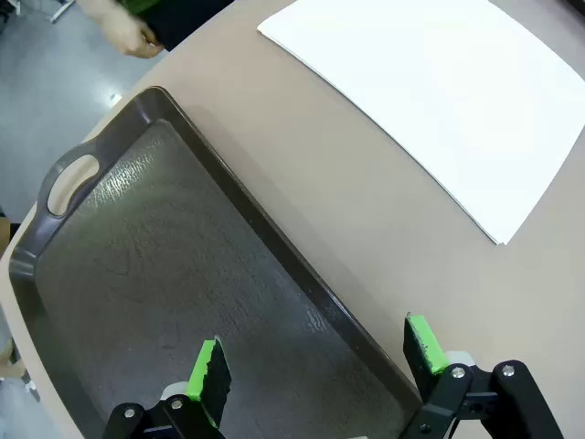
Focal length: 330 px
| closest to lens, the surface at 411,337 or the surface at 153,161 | The surface at 411,337. |
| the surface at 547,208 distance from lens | 8.5 inches. |
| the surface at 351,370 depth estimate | 8.7 inches. |
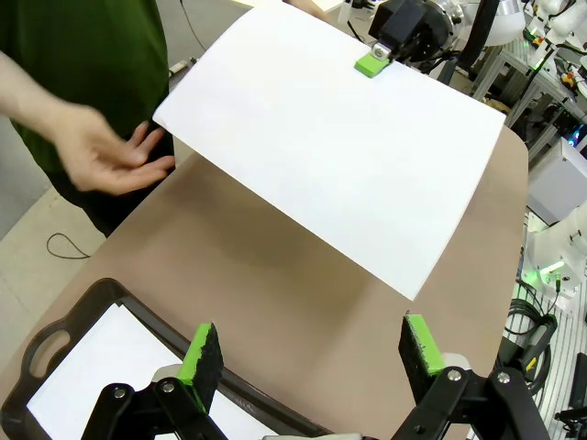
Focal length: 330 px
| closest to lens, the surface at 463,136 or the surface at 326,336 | The surface at 463,136. |
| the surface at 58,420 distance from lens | 11.3 inches. |
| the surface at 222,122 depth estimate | 11.8 inches. |
